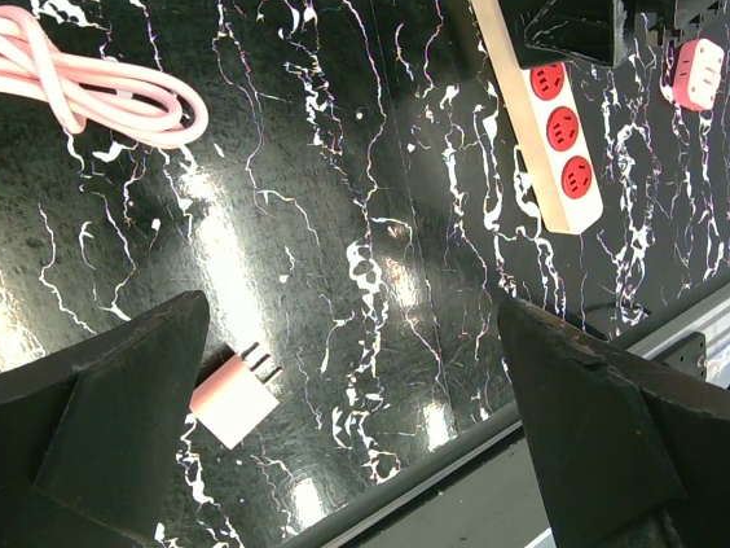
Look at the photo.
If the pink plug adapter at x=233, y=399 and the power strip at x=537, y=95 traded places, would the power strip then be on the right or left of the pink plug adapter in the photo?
Left
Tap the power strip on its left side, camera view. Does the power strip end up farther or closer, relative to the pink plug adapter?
Farther
